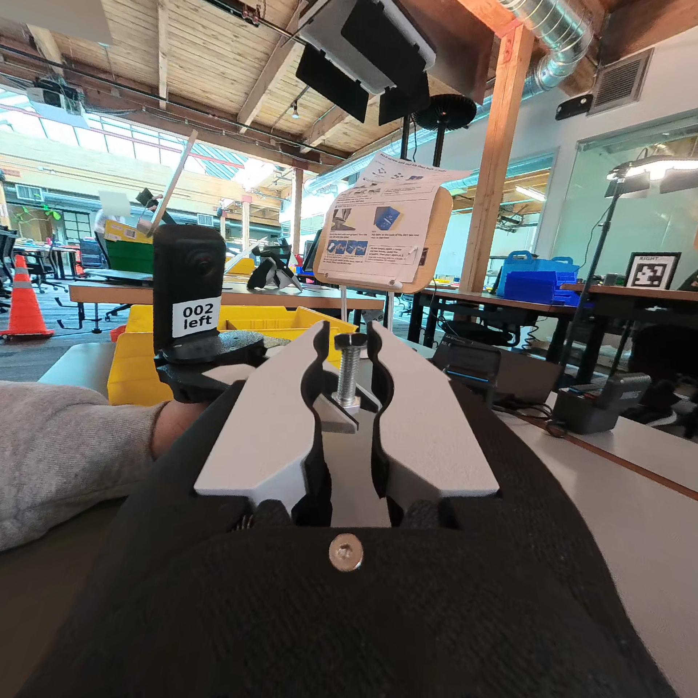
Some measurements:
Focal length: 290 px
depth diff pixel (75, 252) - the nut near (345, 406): 184.2 inches
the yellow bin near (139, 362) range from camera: 11.8 inches
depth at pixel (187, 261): 7.8 inches
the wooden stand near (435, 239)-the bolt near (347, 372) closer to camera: the bolt
